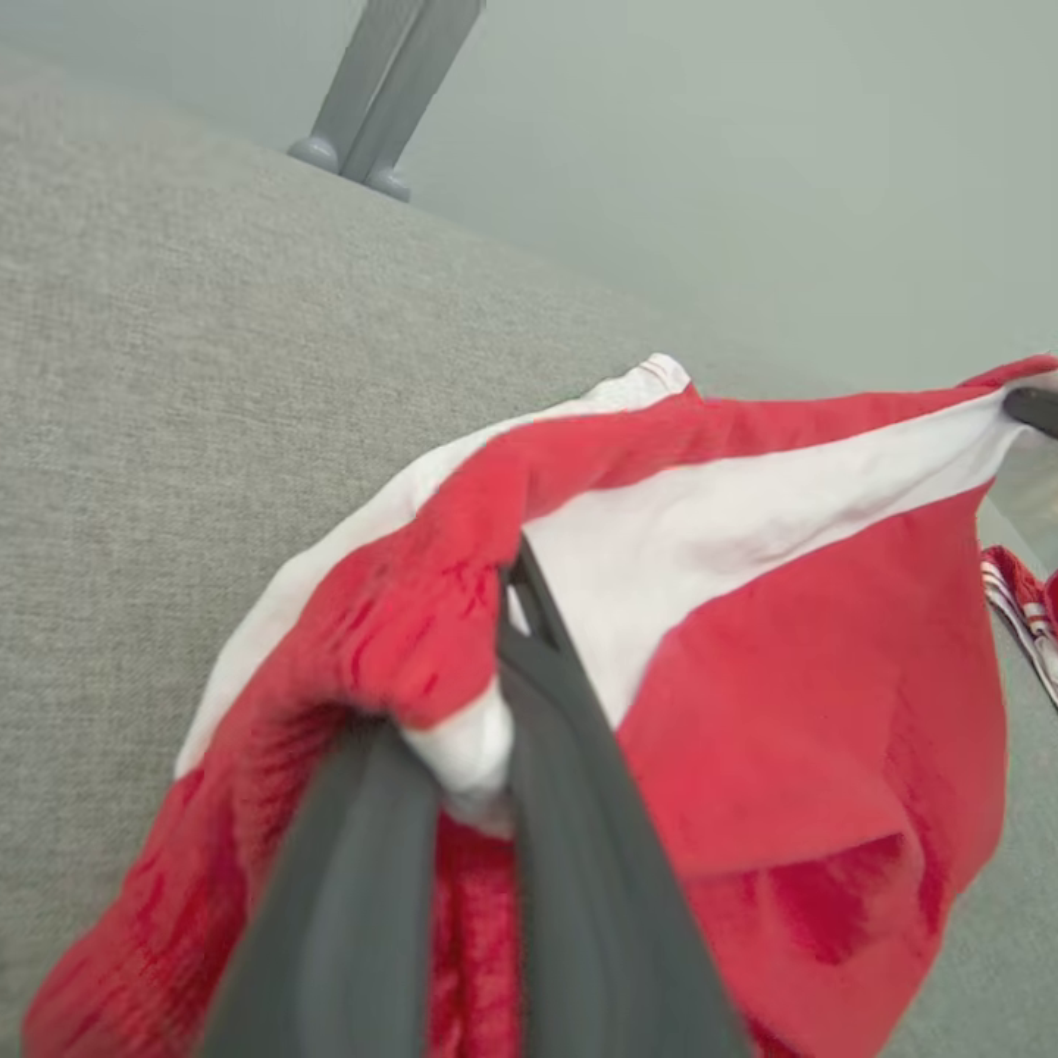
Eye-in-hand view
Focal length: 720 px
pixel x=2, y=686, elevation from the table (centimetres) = 0
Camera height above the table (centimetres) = 14
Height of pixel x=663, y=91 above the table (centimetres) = 2
